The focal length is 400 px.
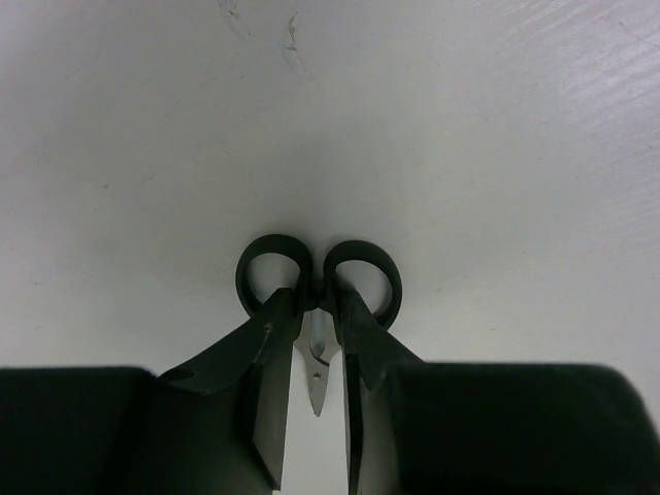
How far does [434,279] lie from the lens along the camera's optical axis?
0.453ft

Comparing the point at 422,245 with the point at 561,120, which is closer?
the point at 561,120

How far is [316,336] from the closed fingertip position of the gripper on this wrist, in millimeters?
15

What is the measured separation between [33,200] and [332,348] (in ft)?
0.380

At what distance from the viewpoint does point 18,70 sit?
10.3 centimetres

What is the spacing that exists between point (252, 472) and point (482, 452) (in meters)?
0.072

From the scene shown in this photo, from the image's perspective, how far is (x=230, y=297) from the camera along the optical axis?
0.510ft

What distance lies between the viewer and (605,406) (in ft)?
0.106

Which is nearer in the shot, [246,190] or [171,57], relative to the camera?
[171,57]

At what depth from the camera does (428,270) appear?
13.5 cm

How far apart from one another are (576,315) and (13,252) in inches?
8.26

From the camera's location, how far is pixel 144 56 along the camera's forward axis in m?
0.097

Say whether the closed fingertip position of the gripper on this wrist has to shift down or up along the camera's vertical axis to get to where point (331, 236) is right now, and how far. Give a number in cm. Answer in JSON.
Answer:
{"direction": "up", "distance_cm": 2.2}

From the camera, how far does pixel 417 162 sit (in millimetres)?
109

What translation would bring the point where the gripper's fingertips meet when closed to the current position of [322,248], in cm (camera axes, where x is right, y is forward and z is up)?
(0.2, -1.7, 1.8)

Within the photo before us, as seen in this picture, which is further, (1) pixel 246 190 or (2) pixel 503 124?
(1) pixel 246 190

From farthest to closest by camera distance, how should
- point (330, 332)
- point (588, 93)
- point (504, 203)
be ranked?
point (330, 332) → point (504, 203) → point (588, 93)

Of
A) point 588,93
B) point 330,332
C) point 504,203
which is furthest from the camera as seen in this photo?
point 330,332

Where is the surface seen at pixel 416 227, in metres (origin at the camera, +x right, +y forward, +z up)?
(0.025, 0.123, 0.008)

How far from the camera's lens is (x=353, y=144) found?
0.107 meters

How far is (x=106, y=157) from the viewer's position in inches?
4.64

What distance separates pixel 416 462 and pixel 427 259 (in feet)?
0.321

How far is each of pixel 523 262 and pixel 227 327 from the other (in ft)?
0.381

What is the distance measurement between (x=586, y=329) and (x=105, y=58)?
17.5 cm

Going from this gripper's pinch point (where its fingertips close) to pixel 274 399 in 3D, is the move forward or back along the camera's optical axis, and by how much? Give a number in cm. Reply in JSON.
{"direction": "back", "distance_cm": 3.3}

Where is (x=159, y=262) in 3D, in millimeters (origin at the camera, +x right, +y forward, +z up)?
(-63, 146, -3)

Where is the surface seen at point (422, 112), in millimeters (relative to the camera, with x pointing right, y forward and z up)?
(22, 99, 35)
